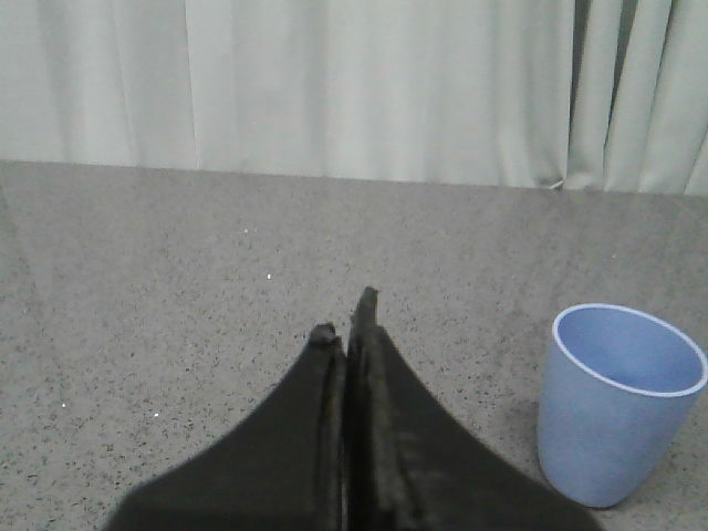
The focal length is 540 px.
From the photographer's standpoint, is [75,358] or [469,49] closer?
[75,358]

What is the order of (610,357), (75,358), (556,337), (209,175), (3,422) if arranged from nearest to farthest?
(556,337) → (610,357) → (3,422) → (75,358) → (209,175)

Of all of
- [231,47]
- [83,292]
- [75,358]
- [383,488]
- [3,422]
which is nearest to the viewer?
[383,488]

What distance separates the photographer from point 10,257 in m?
0.550

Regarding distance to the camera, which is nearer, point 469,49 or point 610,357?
point 610,357

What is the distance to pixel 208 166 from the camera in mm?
781

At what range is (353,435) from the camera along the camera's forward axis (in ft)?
0.323

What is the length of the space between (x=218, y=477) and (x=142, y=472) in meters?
0.320

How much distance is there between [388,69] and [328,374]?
2.217 feet

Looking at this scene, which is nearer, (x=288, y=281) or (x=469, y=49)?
(x=288, y=281)

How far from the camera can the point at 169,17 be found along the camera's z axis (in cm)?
68.6

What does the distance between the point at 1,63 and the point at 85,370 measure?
1.720 ft

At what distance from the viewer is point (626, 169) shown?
77.6cm

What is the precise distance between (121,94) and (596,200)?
2.181 ft

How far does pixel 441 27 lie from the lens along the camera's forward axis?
2.253ft

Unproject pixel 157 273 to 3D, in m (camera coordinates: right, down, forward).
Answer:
(-0.194, 0.032, 0.535)

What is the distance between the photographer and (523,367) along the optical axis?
44.0cm

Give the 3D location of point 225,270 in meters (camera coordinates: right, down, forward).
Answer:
(-0.131, 0.030, 0.547)

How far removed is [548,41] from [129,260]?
562 mm

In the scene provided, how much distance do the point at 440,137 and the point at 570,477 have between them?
0.522m

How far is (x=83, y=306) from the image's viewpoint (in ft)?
1.582

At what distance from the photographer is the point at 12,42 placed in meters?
0.709

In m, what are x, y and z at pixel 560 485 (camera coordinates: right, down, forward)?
(0.125, 0.148, 0.332)
